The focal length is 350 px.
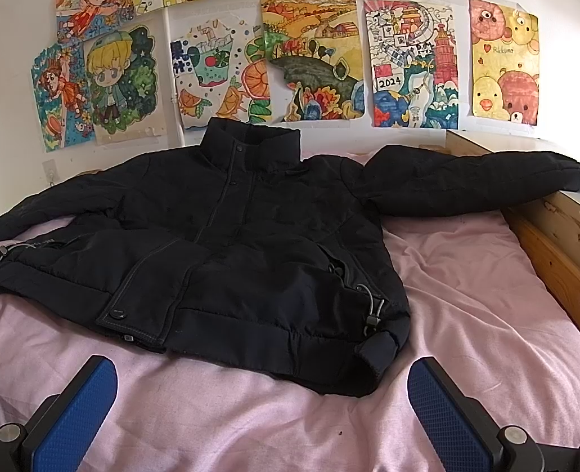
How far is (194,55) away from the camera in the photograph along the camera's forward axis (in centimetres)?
85.5

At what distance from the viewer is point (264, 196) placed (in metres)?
0.675

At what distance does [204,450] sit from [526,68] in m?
1.162

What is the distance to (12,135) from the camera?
98.3 cm

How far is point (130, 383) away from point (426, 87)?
95.5cm

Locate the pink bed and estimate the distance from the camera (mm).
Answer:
(257, 442), 214 mm

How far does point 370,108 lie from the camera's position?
2.931 ft

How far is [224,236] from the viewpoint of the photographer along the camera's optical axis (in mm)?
536

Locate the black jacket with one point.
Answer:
(200,239)

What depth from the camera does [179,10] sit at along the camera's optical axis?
0.797 metres

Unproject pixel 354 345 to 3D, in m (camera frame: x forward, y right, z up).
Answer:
(0.284, 0.056, -0.093)

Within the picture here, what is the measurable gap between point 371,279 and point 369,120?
657 mm

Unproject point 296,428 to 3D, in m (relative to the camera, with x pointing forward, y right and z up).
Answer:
(0.229, 0.007, -0.141)

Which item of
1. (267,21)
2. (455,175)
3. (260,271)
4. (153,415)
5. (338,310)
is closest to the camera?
(153,415)

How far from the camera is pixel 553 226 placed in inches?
16.52

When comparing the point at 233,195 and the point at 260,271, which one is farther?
the point at 233,195

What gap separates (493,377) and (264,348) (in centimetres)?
20.3

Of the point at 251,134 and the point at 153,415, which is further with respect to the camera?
the point at 251,134

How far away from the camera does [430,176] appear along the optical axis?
23.09 inches
